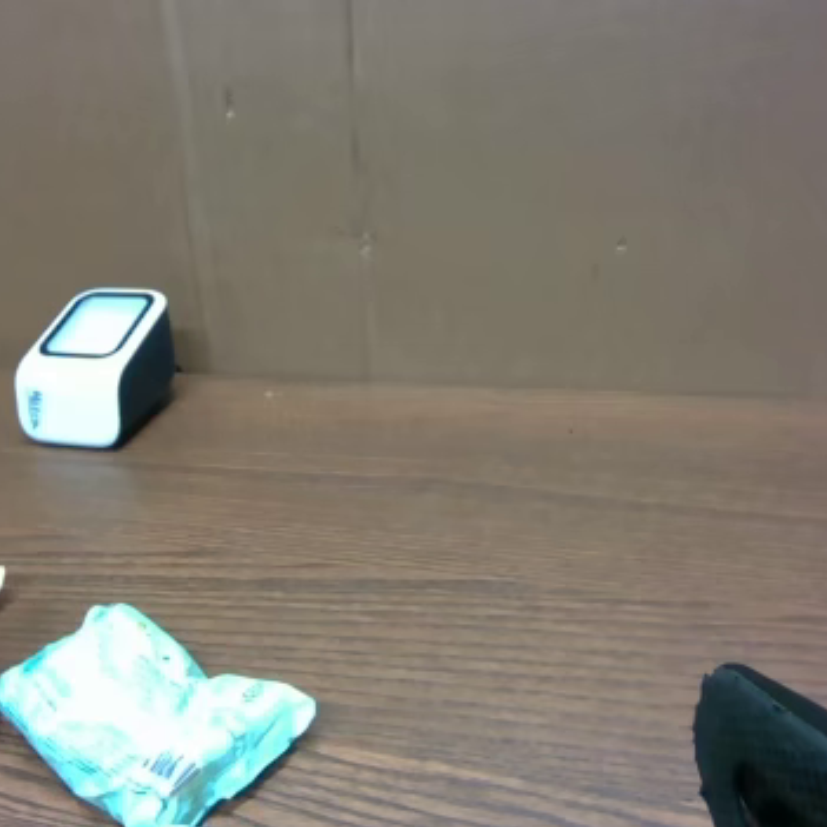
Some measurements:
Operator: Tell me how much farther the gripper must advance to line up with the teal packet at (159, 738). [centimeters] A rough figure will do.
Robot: 14
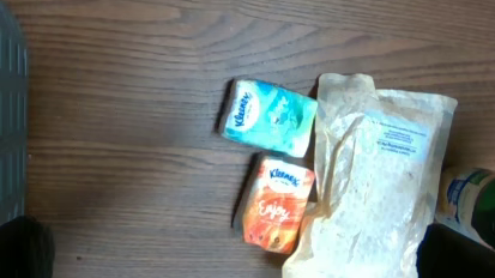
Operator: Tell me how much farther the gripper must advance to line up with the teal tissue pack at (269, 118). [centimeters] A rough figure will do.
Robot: 22
